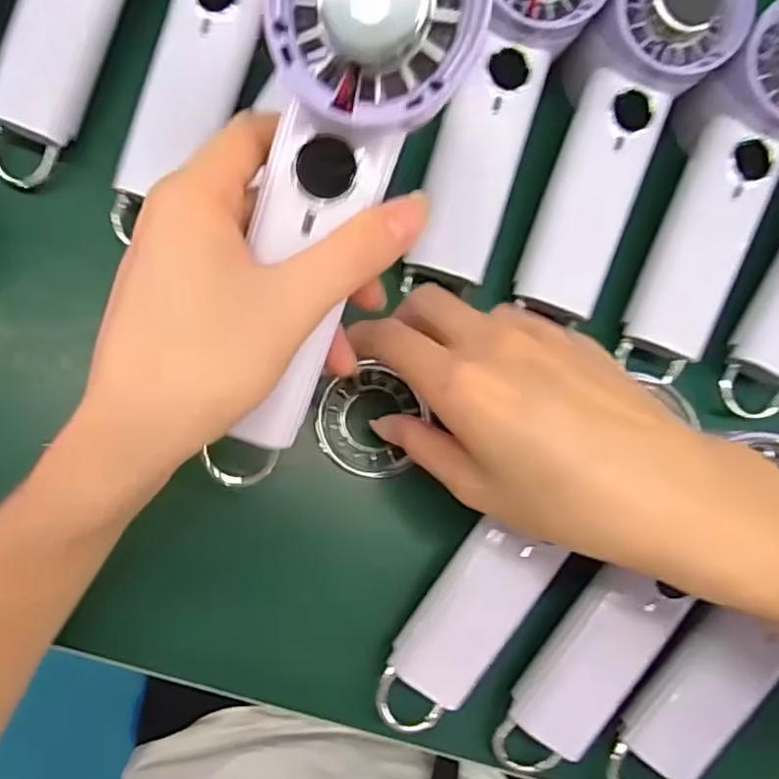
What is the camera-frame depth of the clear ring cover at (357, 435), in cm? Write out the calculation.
Opposite edges: (370, 361), (370, 479)
Physical span parallel to the image plane ≈ 6.0 cm
Span in the image = 479 − 361 = 118 px
Focal length ≈ 620 px
Depth = focal length × physical span ÷ span in the image = 620 × 6.0 ÷ 118 = 31.5 cm
